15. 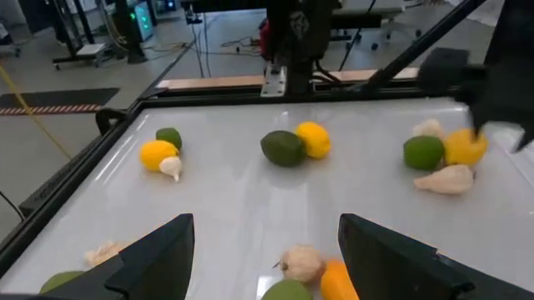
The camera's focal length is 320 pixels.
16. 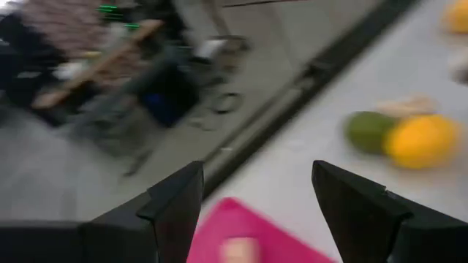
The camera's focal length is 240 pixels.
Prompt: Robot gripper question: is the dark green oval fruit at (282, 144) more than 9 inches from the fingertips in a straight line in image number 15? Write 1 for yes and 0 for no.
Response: 1

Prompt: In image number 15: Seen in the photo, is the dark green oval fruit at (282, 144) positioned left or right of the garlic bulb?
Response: left

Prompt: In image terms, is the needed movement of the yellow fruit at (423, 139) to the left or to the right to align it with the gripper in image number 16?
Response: left

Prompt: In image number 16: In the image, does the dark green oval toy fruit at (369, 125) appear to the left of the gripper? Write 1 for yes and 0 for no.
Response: 0

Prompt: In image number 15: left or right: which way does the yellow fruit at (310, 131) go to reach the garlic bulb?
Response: right

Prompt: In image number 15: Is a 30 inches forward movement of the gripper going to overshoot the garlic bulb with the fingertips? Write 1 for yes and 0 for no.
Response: 1

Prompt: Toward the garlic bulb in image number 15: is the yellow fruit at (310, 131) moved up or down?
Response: down

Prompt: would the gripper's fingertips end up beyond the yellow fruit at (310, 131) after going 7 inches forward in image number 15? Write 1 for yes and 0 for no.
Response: 0

